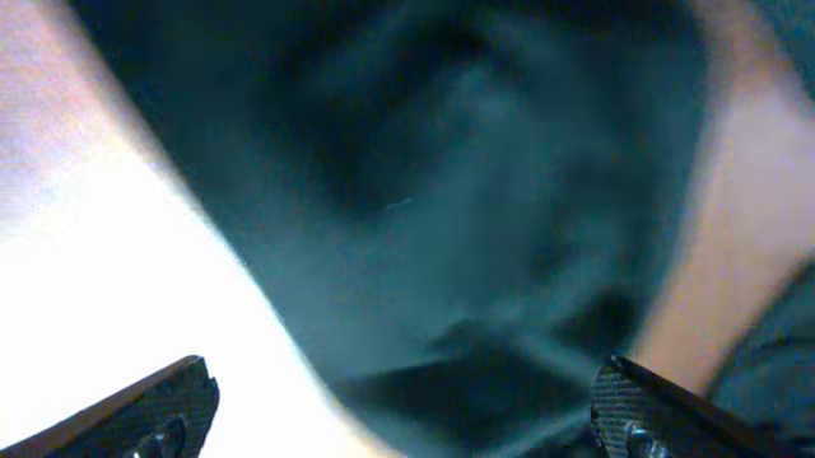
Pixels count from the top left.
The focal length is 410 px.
[INFO] distance, fingertips to the black cloth @ (431, 148): 0.092 m.
